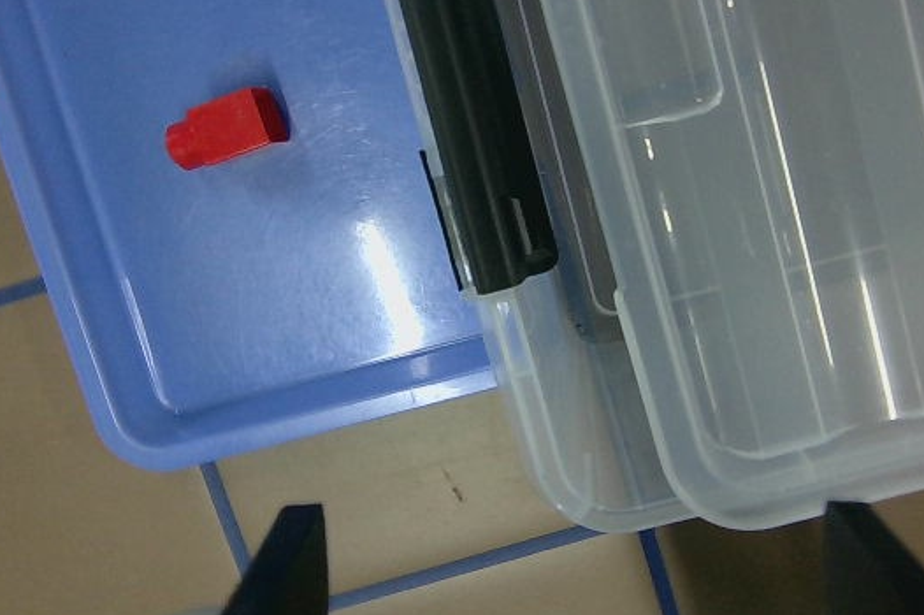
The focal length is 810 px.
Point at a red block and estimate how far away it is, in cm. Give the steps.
Pixel: (236, 123)
Endpoints: (166, 147), (280, 109)
Size in the image = sqrt((280 - 166)**2 + (147 - 109)**2) = 120 px
True size ~ 6.2 cm
Distance from the camera = focal length * true size / size in the image = 810 * 6.2 / 120 = 41.9 cm
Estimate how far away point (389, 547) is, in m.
0.489
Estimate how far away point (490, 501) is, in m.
0.484
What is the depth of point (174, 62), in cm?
45.3
